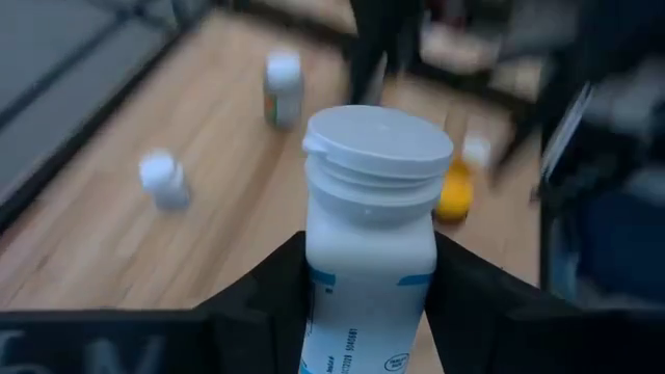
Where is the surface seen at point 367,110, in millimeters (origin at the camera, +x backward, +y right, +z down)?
(-103, 10, -24)

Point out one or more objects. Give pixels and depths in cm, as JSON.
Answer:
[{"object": "white bottle", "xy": [370, 239], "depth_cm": 8.5}]

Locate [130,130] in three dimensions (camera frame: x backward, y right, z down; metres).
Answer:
(-0.532, -0.326, -0.095)

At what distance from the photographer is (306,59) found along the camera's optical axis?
0.677 meters

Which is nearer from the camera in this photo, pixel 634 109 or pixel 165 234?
pixel 165 234

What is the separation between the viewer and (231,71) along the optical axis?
62.8 centimetres

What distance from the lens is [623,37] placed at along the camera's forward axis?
124 millimetres

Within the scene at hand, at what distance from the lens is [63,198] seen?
0.463 meters

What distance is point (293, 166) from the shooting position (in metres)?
0.549

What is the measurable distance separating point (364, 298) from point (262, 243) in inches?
16.06

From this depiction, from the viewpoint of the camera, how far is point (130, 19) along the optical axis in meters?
1.866

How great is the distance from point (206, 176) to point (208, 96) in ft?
0.542

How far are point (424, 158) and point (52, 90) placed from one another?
205.2cm

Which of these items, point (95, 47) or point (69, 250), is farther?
point (95, 47)

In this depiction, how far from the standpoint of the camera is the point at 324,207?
3.43 inches

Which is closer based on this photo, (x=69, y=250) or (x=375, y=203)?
(x=375, y=203)

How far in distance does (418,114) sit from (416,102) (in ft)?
0.105

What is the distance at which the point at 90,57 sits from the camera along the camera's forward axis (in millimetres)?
1690
